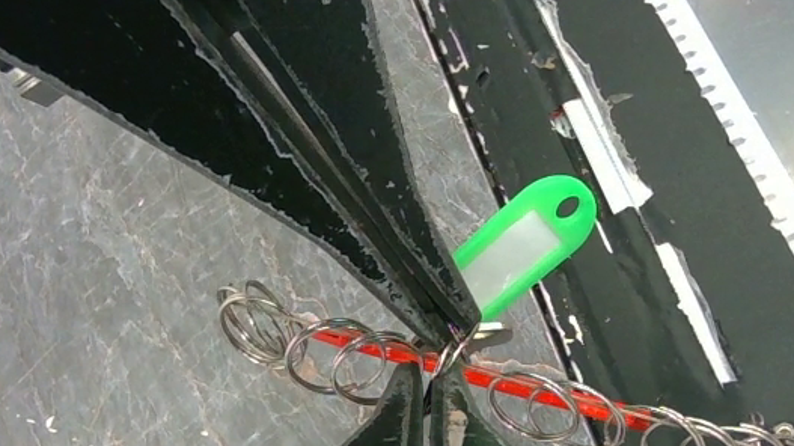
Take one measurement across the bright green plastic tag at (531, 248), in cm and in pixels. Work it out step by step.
Real size ≈ 1.9 cm
Opposite edges: (499, 209), (550, 270)
Apparent size = √((550 − 499)² + (270 − 209)²) = 80 px
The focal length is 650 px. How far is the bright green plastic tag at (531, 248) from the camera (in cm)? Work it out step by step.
Distance from the camera = focal length × real size / apparent size = 650 × 1.9 / 80 = 15.4 cm
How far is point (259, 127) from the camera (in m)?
0.089
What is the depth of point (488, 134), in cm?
36.4
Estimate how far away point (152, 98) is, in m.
0.081
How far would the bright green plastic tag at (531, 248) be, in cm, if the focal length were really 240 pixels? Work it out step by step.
Distance from the camera = focal length × real size / apparent size = 240 × 1.9 / 80 = 5.7 cm
